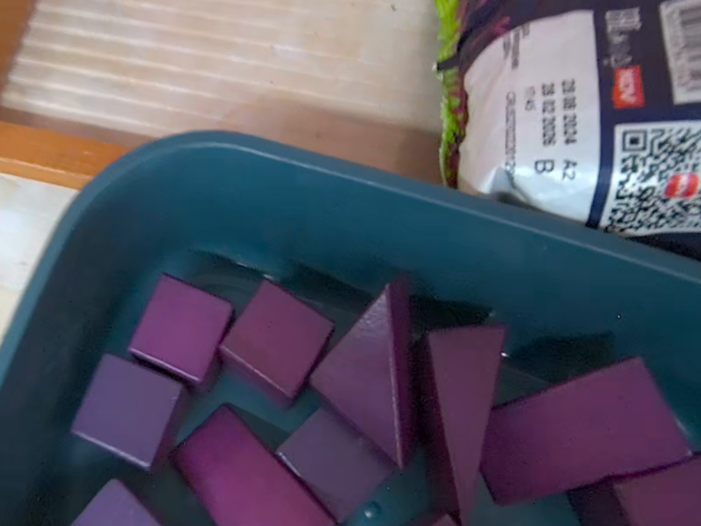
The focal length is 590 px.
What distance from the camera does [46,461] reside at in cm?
18.6

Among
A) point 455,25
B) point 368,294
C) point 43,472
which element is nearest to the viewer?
point 43,472

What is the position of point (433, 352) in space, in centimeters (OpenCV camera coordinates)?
(2.4, 2.8, 20.8)

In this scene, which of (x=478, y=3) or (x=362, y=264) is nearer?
(x=362, y=264)

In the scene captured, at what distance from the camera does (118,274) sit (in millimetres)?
205

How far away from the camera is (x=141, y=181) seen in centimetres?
18.6

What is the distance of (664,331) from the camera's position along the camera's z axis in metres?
0.213

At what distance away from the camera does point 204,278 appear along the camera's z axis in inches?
9.19

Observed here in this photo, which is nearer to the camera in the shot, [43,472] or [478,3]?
[43,472]

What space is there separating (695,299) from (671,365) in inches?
1.42

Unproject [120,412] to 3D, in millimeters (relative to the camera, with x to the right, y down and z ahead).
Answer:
(-75, 46, 183)

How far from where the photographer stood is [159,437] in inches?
7.19

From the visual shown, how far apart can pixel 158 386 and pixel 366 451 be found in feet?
0.240

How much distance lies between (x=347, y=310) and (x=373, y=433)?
0.168ft

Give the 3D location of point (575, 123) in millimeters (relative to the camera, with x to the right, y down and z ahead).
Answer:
(58, -35, 197)

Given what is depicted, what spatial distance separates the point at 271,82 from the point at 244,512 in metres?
0.175

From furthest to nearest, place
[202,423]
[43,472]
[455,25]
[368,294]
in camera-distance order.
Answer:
[455,25] → [368,294] → [202,423] → [43,472]

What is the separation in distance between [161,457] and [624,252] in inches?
5.76

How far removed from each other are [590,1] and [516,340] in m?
0.103

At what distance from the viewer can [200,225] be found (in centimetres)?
21.7

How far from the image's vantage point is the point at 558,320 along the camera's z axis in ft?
0.731

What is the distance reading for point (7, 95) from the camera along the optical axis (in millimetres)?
255
